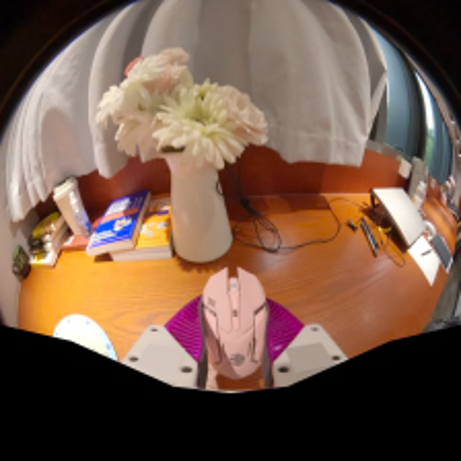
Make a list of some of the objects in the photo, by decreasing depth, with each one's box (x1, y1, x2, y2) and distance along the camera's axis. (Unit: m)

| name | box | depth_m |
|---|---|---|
| yellow book | [111, 198, 173, 261] | 0.358 |
| blue book | [86, 189, 150, 255] | 0.349 |
| white vase | [165, 154, 233, 263] | 0.309 |
| white flower bouquet | [97, 49, 268, 169] | 0.158 |

